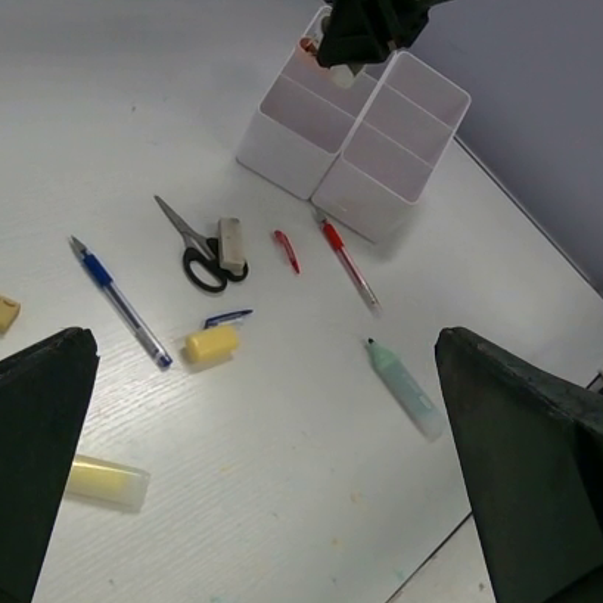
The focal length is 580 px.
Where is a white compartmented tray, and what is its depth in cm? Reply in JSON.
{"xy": [357, 149], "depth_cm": 60.1}
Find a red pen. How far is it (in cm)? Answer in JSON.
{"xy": [328, 226], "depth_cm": 60.6}
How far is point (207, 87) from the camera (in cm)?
67.1
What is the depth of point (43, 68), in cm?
57.7
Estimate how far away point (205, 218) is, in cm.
55.0
